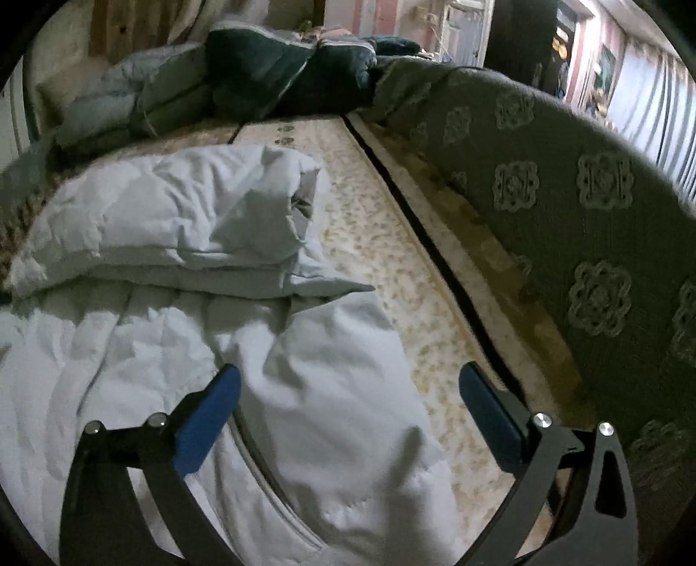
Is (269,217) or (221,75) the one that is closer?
(269,217)

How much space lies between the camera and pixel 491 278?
267 millimetres

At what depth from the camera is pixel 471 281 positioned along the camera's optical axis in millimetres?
268

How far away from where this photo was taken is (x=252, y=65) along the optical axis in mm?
534

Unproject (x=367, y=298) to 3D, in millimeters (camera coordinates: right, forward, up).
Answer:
(12, 170, -8)

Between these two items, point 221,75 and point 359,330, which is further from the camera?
point 221,75

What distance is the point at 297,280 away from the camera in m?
0.196

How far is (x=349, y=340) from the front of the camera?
0.149m

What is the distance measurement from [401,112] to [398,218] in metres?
0.366

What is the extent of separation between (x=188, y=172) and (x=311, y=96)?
0.656m

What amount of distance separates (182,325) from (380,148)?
479mm

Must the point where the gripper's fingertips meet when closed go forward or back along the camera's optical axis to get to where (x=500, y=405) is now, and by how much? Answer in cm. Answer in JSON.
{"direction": "back", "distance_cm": 5.5}

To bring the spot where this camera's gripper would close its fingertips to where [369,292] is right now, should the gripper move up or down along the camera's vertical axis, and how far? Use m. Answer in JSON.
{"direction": "up", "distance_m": 0.032}

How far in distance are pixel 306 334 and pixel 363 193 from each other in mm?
285

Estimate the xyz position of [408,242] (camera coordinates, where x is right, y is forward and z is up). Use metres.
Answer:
(0.072, 0.312, 0.052)

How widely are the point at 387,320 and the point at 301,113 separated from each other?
779 millimetres

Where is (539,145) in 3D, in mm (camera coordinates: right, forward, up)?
(234, 233, 172)

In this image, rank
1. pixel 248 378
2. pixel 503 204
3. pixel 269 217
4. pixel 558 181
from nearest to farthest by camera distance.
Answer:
1. pixel 248 378
2. pixel 269 217
3. pixel 558 181
4. pixel 503 204

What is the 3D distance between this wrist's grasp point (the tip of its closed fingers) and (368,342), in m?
0.025

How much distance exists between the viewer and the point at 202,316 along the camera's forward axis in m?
0.193

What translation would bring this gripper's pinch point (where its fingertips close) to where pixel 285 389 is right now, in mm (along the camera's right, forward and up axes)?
(-34, 2, -18)

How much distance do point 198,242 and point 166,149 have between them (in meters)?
0.595

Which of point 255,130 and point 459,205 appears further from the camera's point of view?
point 255,130

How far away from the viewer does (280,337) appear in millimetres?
159

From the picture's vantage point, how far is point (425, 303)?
9.93 inches

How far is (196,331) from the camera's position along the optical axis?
18.3 cm

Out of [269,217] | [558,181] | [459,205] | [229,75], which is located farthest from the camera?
[229,75]
